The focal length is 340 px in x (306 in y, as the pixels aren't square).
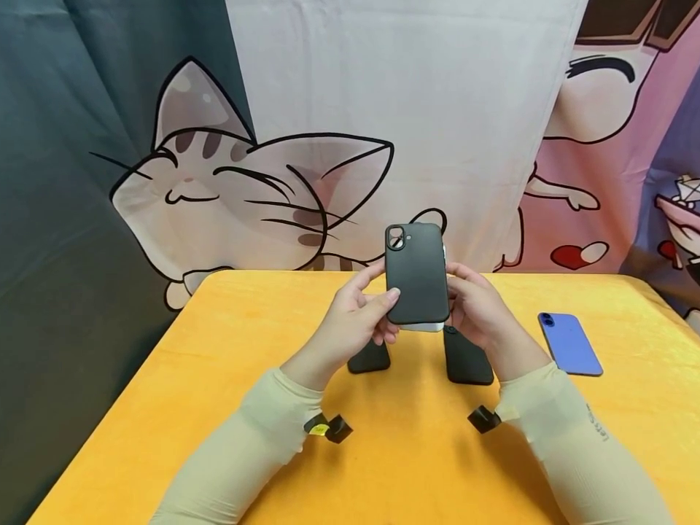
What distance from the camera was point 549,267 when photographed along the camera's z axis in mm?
762

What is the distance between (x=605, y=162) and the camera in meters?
0.575

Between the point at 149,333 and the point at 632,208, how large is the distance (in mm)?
945

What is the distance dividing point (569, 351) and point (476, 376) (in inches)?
7.45

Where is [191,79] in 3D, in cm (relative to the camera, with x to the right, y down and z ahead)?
(-26.6, -34.2, 58.7)

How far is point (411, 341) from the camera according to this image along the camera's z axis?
62.1 cm

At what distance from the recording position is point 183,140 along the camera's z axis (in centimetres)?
64.8

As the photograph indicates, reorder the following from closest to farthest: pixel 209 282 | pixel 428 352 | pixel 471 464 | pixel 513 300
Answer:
1. pixel 471 464
2. pixel 428 352
3. pixel 513 300
4. pixel 209 282

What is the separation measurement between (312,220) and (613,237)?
0.645m

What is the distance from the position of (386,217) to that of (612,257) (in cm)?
51.6

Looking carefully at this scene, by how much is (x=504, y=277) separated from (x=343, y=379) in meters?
0.456

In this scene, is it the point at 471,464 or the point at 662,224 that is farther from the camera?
the point at 662,224

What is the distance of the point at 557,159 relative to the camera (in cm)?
60.1

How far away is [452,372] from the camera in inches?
21.76

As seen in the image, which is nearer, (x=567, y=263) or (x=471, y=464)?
(x=471, y=464)

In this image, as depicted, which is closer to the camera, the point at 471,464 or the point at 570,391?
the point at 570,391

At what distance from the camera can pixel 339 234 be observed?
29.77 inches

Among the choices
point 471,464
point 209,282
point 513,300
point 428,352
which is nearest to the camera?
point 471,464

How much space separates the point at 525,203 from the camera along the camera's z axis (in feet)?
2.178

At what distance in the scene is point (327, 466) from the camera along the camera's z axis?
1.498 ft

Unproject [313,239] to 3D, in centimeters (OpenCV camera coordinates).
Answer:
(-8.2, -5.8, 76.8)

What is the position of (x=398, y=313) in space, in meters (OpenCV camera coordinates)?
(0.058, 0.067, 0.398)

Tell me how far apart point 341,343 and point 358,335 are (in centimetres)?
2.1
